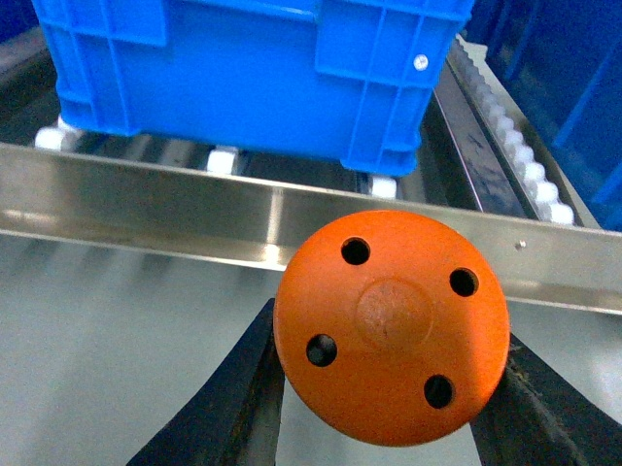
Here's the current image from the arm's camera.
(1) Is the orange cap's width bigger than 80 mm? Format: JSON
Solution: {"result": false}
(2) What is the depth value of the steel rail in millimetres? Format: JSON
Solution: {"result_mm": 292}
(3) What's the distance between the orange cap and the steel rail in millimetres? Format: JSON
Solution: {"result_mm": 266}
